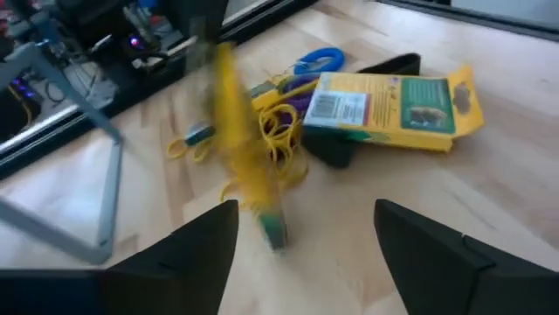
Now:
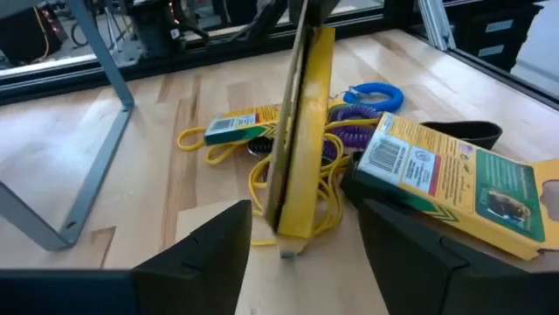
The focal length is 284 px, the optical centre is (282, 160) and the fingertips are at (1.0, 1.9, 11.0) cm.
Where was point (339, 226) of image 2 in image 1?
[306, 176]
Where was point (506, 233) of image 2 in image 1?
[427, 135]
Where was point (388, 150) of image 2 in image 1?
[326, 103]
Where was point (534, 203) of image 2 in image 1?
[448, 106]
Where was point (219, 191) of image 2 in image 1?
[210, 179]
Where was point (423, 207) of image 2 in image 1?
[361, 137]
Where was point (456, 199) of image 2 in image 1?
[385, 122]
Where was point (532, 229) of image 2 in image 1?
[446, 126]
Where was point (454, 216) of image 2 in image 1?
[386, 136]
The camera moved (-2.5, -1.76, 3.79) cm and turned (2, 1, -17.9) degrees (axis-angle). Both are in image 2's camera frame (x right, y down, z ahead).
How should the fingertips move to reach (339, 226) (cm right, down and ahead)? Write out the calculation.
In image 1: (306, 176)
Lens distortion: small
Corrected for the turn = (306, 176) rotated by (-2, -1, 17.9) degrees = (294, 192)
Disparity in x = 294 - 339 = -45 px
Pixels from centre = 294 - 282 = 12 px
Depth = (focal length · move right - pixels from centre · move ahead) / disparity = (284 · (-2.5) - 12 · 3.79) / (-45) = (-710 - 45.48) / (-45) = -755.48 / (-45) = 16.8 cm
Right of the camera = (x - centre x) · depth / focal length = (339 - 282) · 16.8 / 284 = 3.4 cm
Down from the camera = (y - centre y) · depth / focal length = (226 - 160) · 16.8 / 284 = 3.9 cm
From the fingertips = (right, down, depth) - fingertips = (3.4, 3.9, 16.8) - (1.0, 1.9, 11.0) = (2.4, 2.0, 5.8) cm
Between the fingers? no
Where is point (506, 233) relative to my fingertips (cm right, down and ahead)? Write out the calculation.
In image 1: (427, 135)
Lens distortion: small
Corrected for the turn = (427, 135) rotated by (-2, -1, 17.9) degrees = (420, 190)
Disparity in x = 420 - 506 = -86 px
Pixels from centre = 420 - 282 = 138 px
Depth = (focal length · move right - pixels from centre · move ahead) / disparity = (284 · (-2.5) - 138 · 3.79) / (-86) = (-710 - 523.02) / (-86) = -1233.02 / (-86) = 14.3 cm
Right of the camera ≈ 11.5 cm
Down from the camera ≈ 3.7 cm
From the fingertips = (right, down, depth) - fingertips = (11.5, 3.7, 14.3) - (1.0, 1.9, 11.0) = (10.5, 1.8, 3.3) cm
Between the fingers? no
